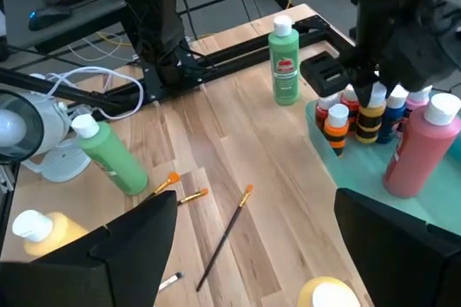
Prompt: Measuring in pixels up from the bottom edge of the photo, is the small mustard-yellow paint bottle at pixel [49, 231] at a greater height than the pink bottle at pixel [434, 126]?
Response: no

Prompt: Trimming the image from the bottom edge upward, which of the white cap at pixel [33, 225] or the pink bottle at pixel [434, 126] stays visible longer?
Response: the pink bottle

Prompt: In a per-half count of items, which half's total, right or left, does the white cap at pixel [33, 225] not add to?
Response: right

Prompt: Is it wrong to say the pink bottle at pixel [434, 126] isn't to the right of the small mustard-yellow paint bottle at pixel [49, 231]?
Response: yes

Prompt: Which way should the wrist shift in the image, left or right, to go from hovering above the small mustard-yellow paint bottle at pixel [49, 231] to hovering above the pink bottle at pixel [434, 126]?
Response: right

